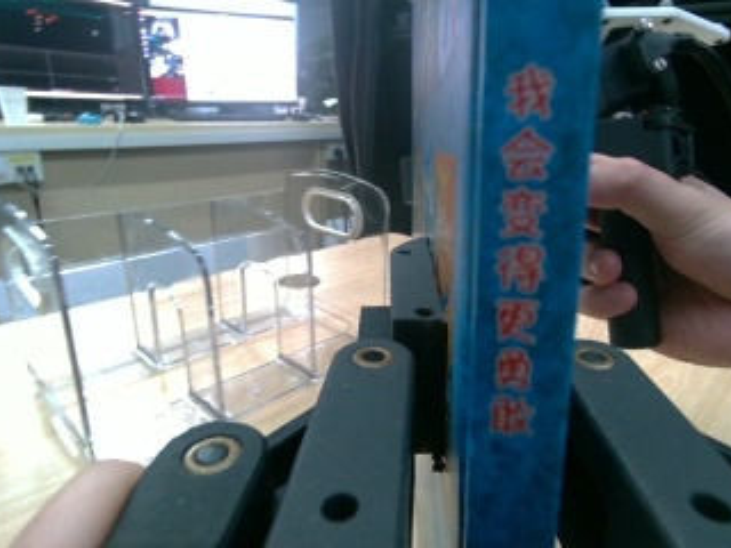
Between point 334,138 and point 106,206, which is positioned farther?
point 334,138

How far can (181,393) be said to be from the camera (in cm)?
38.1

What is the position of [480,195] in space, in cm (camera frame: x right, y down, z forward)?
(1.2, -0.8, 5.0)

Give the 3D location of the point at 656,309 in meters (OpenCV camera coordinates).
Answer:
(0.147, 0.018, 0.239)

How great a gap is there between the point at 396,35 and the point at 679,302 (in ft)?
4.763

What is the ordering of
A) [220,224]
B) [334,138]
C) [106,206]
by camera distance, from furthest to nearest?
1. [334,138]
2. [106,206]
3. [220,224]

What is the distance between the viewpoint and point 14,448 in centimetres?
32.9

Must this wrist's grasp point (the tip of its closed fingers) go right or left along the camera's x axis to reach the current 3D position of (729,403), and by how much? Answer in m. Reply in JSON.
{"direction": "right", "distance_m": 0.275}

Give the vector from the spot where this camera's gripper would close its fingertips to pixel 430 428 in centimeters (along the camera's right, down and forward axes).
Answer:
(-0.7, 1.9, -2.7)

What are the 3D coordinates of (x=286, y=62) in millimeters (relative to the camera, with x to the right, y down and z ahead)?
(-335, -910, 2159)

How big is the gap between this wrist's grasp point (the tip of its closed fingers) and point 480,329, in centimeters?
5.9

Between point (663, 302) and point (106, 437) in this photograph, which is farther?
point (106, 437)

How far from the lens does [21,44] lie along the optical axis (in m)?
1.595

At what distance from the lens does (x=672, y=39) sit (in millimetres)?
221

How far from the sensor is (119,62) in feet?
5.847

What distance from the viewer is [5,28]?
5.131ft

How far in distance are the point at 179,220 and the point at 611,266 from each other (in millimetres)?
346

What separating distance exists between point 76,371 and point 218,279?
0.195 meters

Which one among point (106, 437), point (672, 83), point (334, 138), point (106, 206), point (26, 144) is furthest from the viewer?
point (334, 138)

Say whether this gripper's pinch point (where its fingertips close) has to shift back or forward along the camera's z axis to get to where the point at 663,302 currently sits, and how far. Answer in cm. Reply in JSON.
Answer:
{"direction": "forward", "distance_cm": 12.9}

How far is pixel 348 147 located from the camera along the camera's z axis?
1.635 m

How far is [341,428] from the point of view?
0.061 metres

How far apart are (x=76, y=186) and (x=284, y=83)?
3.357 feet

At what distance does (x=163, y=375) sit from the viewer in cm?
40.5

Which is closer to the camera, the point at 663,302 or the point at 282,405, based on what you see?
the point at 663,302

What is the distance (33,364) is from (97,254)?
0.289 ft

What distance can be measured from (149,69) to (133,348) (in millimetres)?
1754
